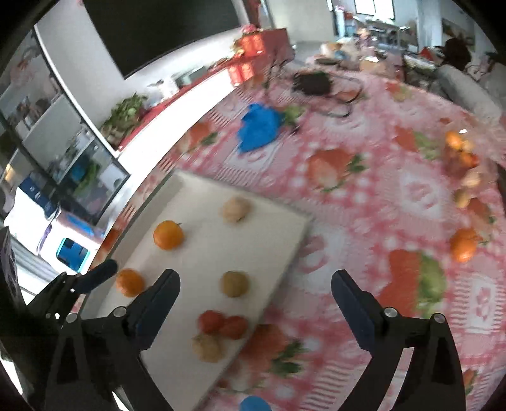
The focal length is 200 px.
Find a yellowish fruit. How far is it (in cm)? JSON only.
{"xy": [234, 283], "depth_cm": 16.8}
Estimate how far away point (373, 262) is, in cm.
16.3
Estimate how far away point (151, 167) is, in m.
1.36
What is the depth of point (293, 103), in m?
0.35
